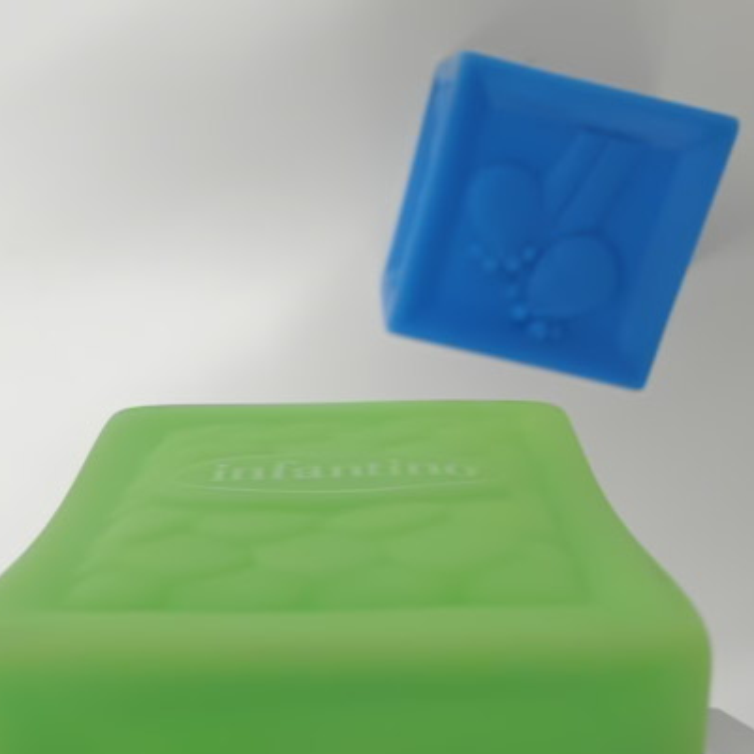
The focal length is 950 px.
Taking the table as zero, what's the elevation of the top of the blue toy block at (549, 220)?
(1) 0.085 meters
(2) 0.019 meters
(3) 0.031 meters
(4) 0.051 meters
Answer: (4) 0.051 meters
